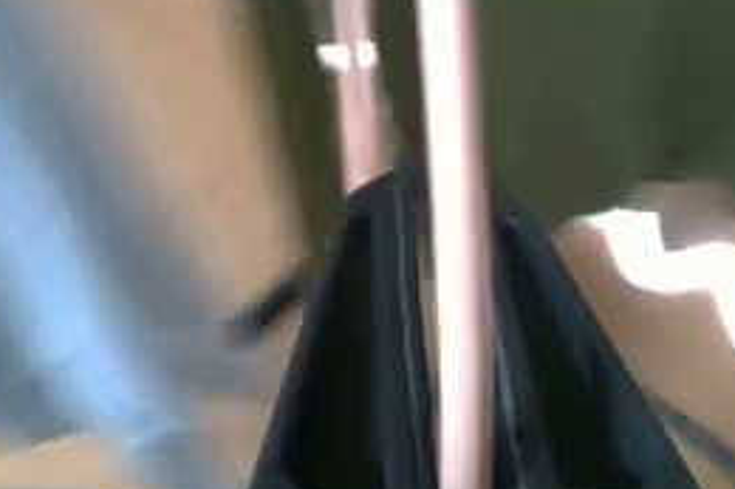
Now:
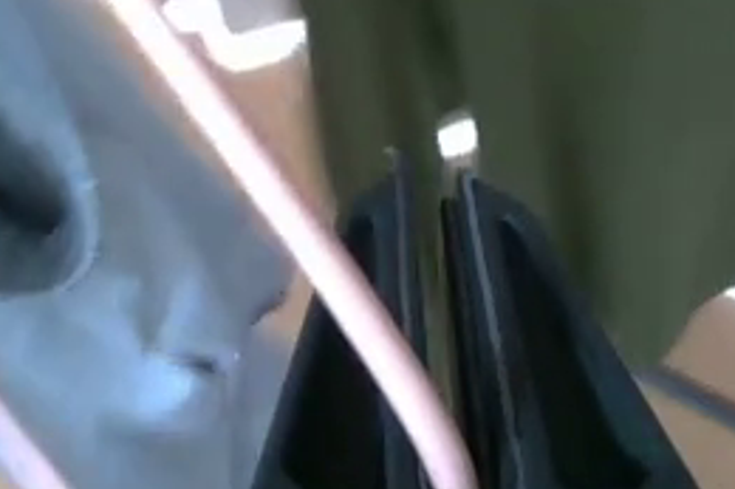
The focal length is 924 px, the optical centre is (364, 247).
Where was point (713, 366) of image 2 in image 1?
[616, 336]
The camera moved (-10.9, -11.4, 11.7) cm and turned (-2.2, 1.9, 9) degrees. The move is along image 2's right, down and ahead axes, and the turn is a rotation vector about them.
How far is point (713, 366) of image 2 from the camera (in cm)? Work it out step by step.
Match in image 1: (616, 336)
Lens distortion: small
Without the rotation = (616, 336) rotated by (2.2, -1.9, -9) degrees = (591, 262)
Parallax in x = 591 - 713 = -122 px
Pixels from centre = 591 - 364 = 227 px
Depth = (focal length * move right - pixels from centre * move ahead) / parallax = (924 * (-10.9) - 227 * 11.7) / (-122) = (-10071.6 - 2655.9) / (-122) = -12727.5 / (-122) = 104.3 cm
